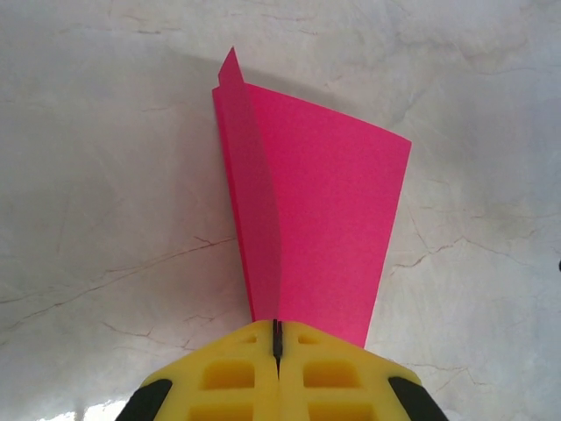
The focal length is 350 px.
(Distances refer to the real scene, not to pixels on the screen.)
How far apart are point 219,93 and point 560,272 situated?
1.080ft

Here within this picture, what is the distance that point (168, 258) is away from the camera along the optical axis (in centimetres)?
12.6

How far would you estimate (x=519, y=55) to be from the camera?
0.259 meters

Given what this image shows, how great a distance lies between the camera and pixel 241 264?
5.54 inches

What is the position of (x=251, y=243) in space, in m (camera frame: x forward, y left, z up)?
(0.134, 0.009, -0.012)

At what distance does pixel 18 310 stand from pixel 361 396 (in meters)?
0.102

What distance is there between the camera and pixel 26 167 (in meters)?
0.104

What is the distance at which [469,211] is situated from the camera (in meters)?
0.225

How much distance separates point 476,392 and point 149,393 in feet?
0.817

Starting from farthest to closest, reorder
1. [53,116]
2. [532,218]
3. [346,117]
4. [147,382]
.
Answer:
1. [532,218]
2. [346,117]
3. [53,116]
4. [147,382]

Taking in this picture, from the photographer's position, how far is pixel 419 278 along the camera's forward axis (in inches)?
7.82

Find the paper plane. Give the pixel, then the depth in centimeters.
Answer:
(323, 219), 15.6 centimeters

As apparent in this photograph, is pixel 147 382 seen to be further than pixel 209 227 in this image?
No

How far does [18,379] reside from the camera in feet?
0.338

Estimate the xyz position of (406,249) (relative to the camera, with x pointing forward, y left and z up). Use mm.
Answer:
(193, -73, -21)

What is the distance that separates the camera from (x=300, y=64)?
0.510ft

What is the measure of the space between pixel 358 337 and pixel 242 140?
0.373ft

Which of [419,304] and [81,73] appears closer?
[81,73]
